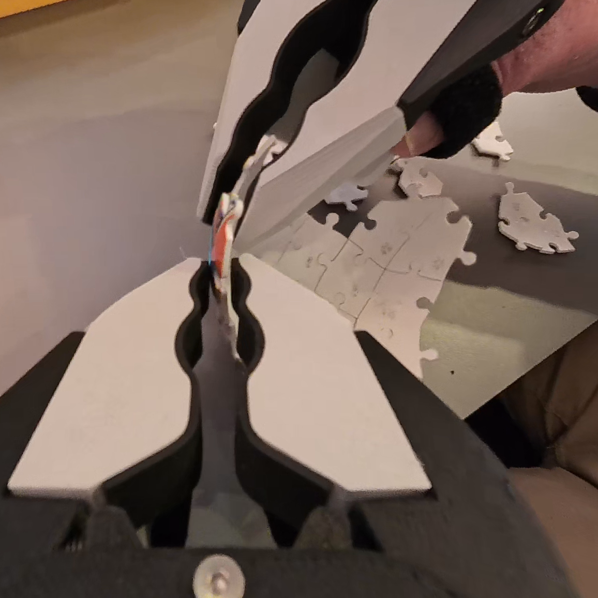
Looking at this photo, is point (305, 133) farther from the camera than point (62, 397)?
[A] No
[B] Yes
B
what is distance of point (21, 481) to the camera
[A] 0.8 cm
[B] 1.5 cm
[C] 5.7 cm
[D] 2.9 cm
C
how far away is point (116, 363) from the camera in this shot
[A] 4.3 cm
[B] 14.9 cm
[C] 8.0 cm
C
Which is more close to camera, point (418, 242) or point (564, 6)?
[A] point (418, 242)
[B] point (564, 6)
B
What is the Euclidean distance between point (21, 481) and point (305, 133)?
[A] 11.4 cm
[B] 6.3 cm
A
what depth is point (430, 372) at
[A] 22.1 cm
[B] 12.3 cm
A
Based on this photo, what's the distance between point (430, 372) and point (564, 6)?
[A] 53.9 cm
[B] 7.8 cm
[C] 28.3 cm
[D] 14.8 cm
D
